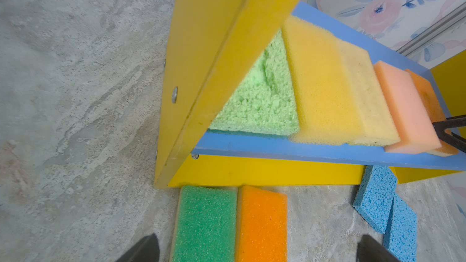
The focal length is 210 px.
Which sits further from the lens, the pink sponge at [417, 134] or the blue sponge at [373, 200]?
the blue sponge

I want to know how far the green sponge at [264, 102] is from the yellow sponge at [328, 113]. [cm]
5.7 cm

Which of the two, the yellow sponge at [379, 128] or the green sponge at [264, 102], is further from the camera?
the yellow sponge

